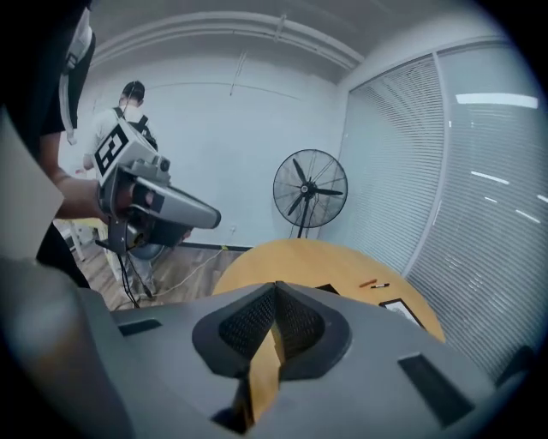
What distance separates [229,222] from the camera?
65.56 inches

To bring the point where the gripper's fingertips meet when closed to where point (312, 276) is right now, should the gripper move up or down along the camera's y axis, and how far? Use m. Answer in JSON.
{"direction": "down", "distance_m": 0.202}

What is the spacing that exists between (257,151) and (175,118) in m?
1.12

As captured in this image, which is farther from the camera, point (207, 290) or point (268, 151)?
point (268, 151)

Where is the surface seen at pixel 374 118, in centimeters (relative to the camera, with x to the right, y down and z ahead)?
(93.1, -94.0, 86.1)

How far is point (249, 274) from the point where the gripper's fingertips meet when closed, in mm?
424

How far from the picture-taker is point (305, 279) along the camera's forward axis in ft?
1.67

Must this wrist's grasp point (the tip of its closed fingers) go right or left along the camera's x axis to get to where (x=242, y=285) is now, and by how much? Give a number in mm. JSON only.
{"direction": "left", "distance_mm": 109}

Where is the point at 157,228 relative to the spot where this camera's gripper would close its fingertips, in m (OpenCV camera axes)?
(-0.137, -0.041, 0.019)

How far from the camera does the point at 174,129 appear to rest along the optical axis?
1152 millimetres

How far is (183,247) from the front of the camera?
1.63m

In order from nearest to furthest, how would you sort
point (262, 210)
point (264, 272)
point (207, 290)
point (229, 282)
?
point (229, 282) < point (264, 272) < point (207, 290) < point (262, 210)

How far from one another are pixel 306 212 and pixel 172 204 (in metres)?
1.38

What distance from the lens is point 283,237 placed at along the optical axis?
6.062ft

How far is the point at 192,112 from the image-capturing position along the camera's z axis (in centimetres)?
112.8

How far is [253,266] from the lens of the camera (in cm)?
53.6

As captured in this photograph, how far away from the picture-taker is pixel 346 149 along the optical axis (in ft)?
4.16

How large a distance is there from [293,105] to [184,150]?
1424mm

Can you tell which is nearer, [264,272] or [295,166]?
[264,272]

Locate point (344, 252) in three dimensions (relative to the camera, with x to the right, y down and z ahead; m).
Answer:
(0.464, 0.227, 0.799)

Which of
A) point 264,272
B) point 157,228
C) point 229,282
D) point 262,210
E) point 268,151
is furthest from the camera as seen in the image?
point 262,210

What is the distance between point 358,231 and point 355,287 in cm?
72.7

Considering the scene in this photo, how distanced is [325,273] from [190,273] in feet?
4.70

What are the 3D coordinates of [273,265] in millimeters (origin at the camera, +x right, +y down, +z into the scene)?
(-9, 211, 567)

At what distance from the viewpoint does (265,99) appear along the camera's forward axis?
1.22 meters

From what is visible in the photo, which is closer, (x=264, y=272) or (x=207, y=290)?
(x=264, y=272)

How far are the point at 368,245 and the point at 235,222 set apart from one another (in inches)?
59.78
